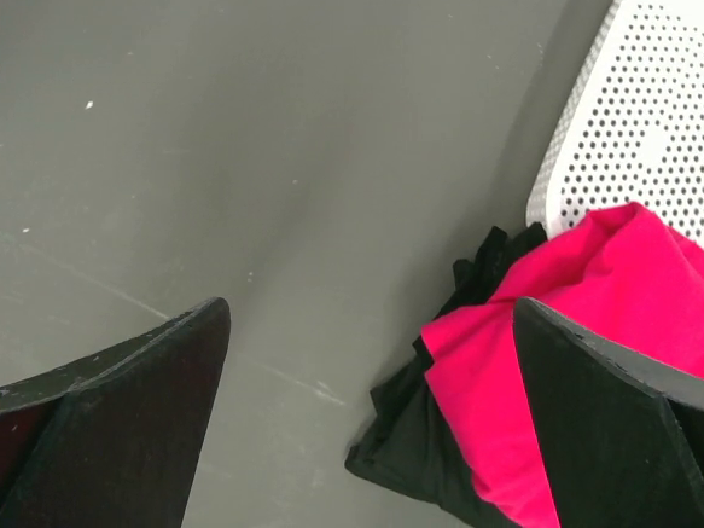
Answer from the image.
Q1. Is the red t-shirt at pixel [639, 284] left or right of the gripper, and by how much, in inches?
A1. Right: 7 inches.

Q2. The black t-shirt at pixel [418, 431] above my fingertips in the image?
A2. No.

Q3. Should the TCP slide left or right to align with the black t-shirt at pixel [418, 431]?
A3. Right.

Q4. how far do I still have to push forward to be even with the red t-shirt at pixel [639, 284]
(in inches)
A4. About 4 inches.

